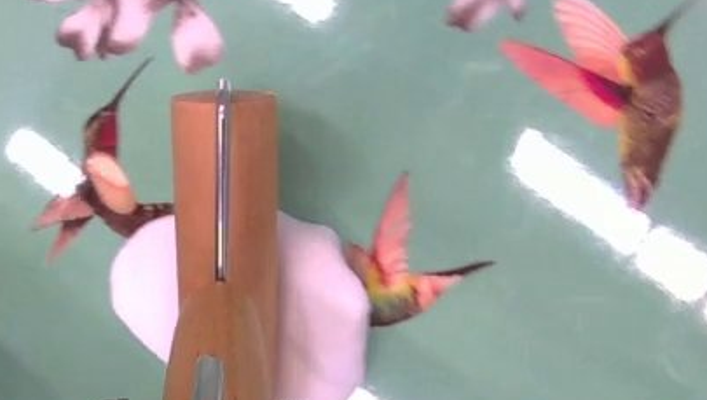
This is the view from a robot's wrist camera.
<question>Compute the depth of pixel (121, 65) in camera coordinates. (Unit: centimeters) A rough figure will do. Don't use digits.</question>
<answer>Twenty-six centimetres</answer>
<question>Looking at this photo, what's the depth of pixel (152, 378) in centimeters? A rough figure will do. Don't use digits.</question>
<answer>Twenty-seven centimetres</answer>
<question>is the camera less than 10 centimetres away from pixel (685, 393)
Return a boolean.</question>
<answer>False</answer>
<question>Say whether pixel (519, 168) is located less than 40 centimetres from the camera that shot this. Return a boolean.</question>
<answer>True</answer>
<question>What's the distance from my viewpoint to pixel (226, 219) in centimeters? A rough figure will do. Don't use digits.</question>
<answer>Twenty-one centimetres</answer>
